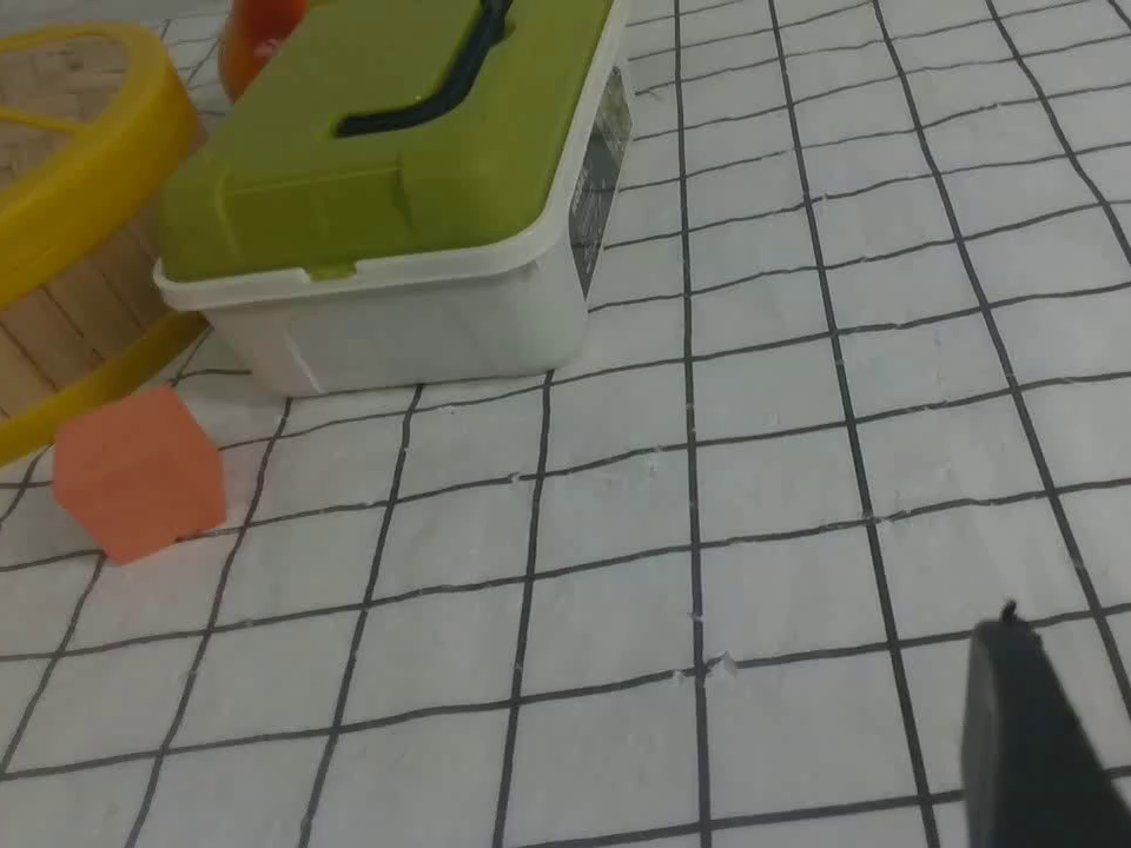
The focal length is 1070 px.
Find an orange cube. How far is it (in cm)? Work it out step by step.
Location: (138, 471)
Edges: (107, 404), (166, 546)
Span in the image = sqrt((166 - 107)^2 + (546 - 404)^2) = 154 px
Actual span: about 5.0 cm
Depth = focal length * actual span / span in the image = 1070 * 5.0 / 154 = 34.7 cm
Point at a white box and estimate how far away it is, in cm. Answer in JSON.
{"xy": [404, 318], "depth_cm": 35.3}
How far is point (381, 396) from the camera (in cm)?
39.8
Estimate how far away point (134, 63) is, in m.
0.426
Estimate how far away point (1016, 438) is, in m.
0.314
